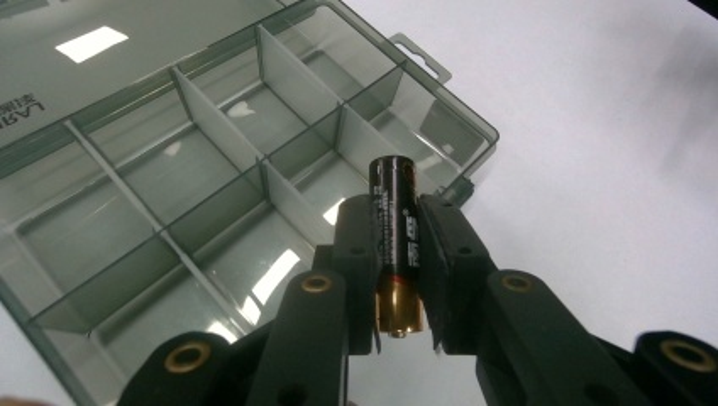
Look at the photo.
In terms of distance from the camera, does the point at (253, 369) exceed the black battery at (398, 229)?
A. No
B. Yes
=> A.
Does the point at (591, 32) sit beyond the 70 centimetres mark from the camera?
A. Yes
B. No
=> B.
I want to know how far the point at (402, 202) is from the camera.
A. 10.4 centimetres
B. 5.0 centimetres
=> A.
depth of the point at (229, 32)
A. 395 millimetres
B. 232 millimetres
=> B.
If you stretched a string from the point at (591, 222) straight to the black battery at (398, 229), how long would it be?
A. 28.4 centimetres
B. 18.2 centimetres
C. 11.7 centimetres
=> B.
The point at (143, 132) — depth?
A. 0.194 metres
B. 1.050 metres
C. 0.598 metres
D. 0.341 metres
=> A.
